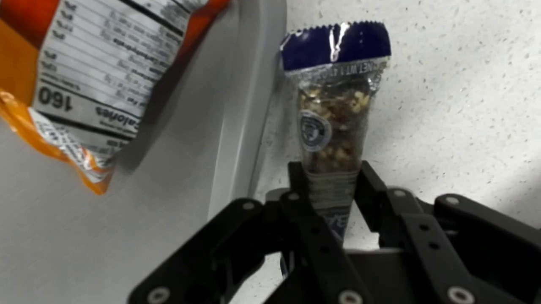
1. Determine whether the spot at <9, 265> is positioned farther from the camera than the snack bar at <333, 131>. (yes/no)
Yes.
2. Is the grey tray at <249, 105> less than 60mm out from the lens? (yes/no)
No.
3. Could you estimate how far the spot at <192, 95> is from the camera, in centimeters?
16.1cm.
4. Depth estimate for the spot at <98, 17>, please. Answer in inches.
4.2in.
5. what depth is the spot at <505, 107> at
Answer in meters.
0.198m.
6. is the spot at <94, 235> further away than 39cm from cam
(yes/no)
No.
